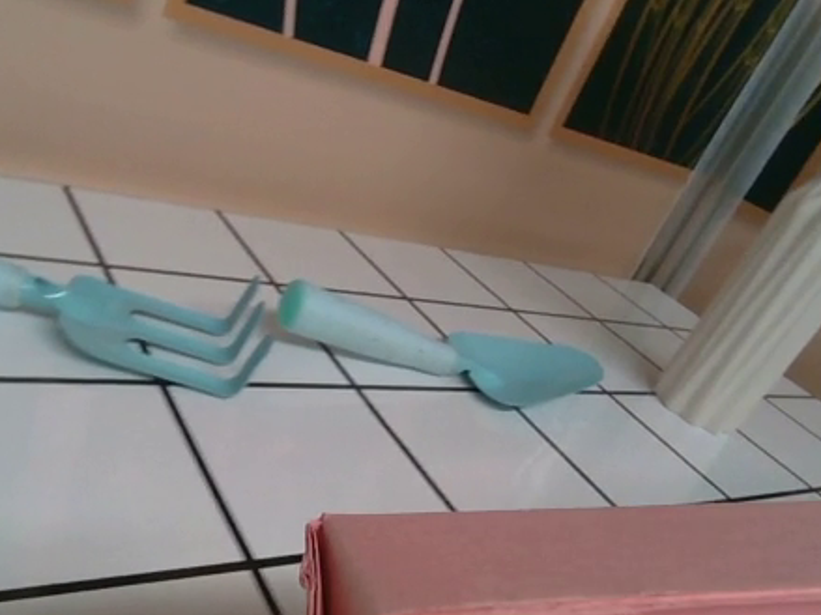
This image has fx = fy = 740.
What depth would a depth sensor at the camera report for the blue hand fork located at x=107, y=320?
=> 31.8 centimetres.
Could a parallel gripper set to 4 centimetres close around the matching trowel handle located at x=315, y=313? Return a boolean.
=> True
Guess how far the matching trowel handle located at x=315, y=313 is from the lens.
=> 35.0 centimetres.
